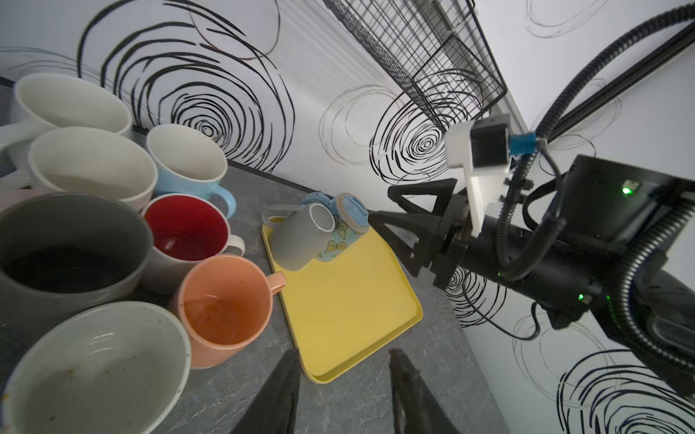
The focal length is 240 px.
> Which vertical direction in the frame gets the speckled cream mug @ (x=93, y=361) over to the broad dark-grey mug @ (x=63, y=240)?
up
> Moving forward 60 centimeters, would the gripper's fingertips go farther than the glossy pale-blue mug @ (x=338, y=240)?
yes
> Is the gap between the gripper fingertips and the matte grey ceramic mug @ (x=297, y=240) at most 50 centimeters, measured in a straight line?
yes
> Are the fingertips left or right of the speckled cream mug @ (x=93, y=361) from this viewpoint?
right
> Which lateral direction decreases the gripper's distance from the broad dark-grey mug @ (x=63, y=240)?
left
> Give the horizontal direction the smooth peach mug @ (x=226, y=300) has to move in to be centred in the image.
right
